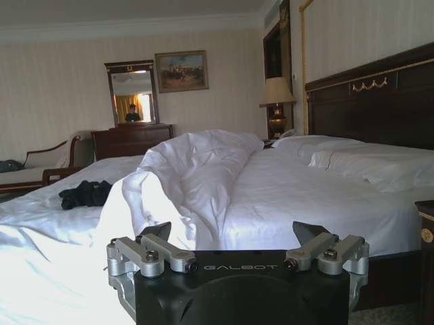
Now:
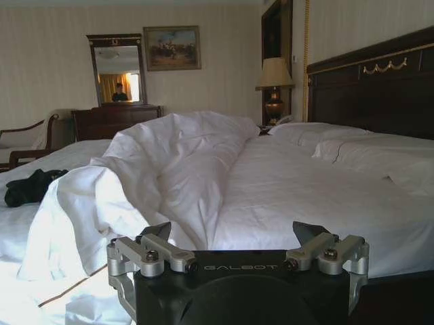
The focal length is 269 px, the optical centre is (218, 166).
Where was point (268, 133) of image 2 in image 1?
[272, 146]
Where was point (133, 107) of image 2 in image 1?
[146, 126]
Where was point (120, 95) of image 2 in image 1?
[133, 115]
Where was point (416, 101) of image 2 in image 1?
[397, 114]
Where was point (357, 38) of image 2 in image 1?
[346, 59]
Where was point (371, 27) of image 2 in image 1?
[357, 51]
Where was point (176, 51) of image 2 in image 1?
[185, 74]
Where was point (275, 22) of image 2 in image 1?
[276, 43]
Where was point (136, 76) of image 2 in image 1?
[147, 96]
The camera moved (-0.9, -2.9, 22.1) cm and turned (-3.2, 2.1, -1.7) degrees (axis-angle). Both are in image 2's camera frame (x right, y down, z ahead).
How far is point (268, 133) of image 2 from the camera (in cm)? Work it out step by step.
Same point in image 1: (272, 146)
Lens distortion: small
Without the rotation = (272, 146) rotated by (3.2, -2.1, 1.7) degrees = (263, 132)
Disparity in x = 263 − 268 = -5 px, too small to triangulate
Depth by eye ≈ 233.0 cm
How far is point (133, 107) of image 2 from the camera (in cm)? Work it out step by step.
Same point in image 1: (146, 126)
Lens distortion: small
Without the rotation = (146, 126) rotated by (3.2, -2.1, 1.7) degrees = (136, 108)
Disparity in x = 136 − 133 = 3 px, too small to triangulate
Depth by eye ≈ 350.6 cm
